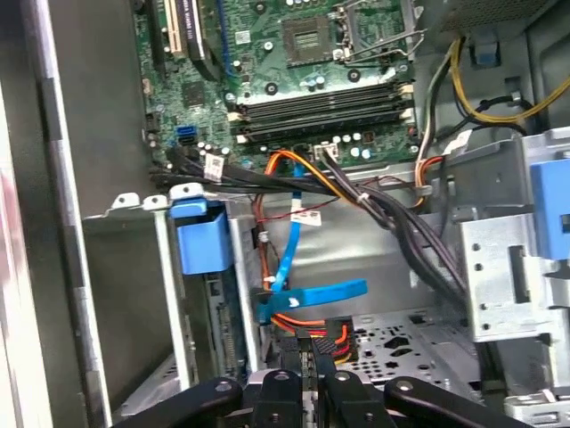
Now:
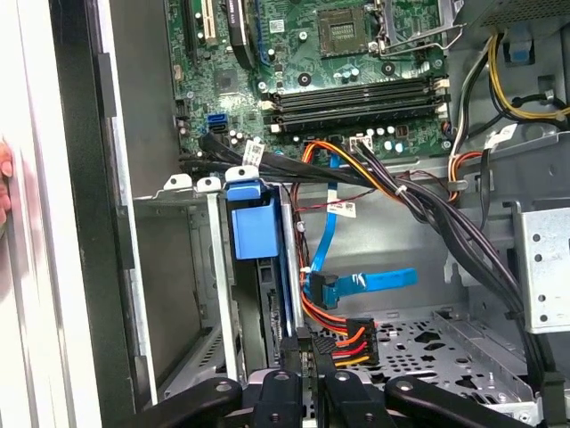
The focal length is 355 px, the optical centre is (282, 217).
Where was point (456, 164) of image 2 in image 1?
[422, 169]
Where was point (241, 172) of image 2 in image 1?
[186, 190]
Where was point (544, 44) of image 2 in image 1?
[510, 45]
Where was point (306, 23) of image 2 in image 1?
[272, 33]
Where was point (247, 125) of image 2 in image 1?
[216, 136]
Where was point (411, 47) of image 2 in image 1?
[375, 53]
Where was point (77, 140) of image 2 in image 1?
[24, 164]
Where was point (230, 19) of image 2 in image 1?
[187, 35]
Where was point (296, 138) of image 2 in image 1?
[263, 148]
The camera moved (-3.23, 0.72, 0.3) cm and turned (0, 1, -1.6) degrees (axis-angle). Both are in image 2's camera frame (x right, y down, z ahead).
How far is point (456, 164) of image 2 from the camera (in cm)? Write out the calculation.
Same point in image 1: (422, 169)
Lens distortion: small
Corrected for the turn = (422, 169) rotated by (0, -1, 1.6) degrees = (416, 173)
Shift in x = 416 - 456 = -40 px
Pixels from centre = 416 - 282 = 134 px
Depth = (focal length × move right - pixels from centre × move ahead) / shift = (355 × (-3.23) - 134 × 0.3) / (-40) = (-1146.65 - 40.2) / (-40) = -1186.85 / (-40) = 29.7 cm
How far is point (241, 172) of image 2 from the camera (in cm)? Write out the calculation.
Same point in image 1: (186, 190)
Lens distortion: small
Corrected for the turn = (186, 190) rotated by (0, -1, 1.6) degrees = (180, 187)
Shift in x = 180 - 241 = -61 px
Pixels from centre = 180 - 282 = -102 px
Depth = (focal length × move right - pixels from centre × move ahead) / shift = (355 × (-3.23) - (-102) × 0.3) / (-61) = (-1146.65 - (-30.6)) / (-61) = -1116.05 / (-61) = 18.3 cm
